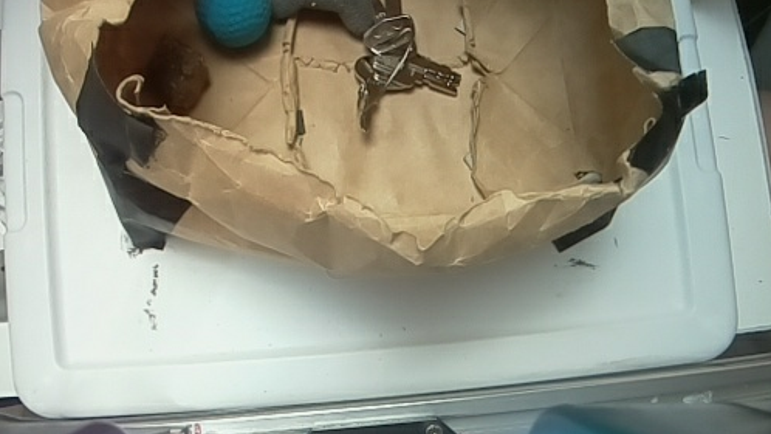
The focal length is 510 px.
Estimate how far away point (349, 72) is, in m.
0.290
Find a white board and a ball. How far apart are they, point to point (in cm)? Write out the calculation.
White board: pixel (356, 335), depth ≈ 27.9 cm
Ball: pixel (233, 8), depth ≈ 25.5 cm
Offset in the image plane ≈ 18.0 cm
Depth offset = 27.9 − 25.5 = 2.4 cm
Distance = √(offset in the image plane² + depth offset²) = √(18.0² + 2.4²) = 18.2 cm
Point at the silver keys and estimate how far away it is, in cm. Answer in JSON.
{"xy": [392, 64], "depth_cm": 28.4}
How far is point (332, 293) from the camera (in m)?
0.281
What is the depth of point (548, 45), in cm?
28.3
